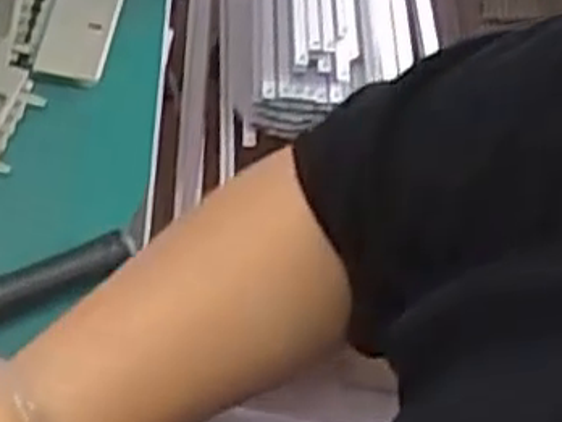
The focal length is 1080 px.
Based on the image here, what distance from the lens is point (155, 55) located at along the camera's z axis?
0.74 metres

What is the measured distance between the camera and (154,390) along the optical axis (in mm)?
433

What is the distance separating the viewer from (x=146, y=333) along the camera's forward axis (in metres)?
0.43

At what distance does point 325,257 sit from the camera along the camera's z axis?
0.43 metres

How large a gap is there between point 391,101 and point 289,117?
0.42 m

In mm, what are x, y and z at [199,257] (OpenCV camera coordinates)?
(-34, 19, 440)

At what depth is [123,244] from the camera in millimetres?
567

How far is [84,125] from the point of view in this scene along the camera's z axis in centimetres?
65.9

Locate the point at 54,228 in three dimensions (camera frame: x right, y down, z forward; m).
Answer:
(-0.136, 0.011, 0.636)

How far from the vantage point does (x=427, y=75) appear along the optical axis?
0.43 meters

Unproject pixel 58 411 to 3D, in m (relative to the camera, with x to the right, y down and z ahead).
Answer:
(-0.090, 0.081, 0.433)

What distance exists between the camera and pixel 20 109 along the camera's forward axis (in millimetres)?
626

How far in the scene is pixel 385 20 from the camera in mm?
1178
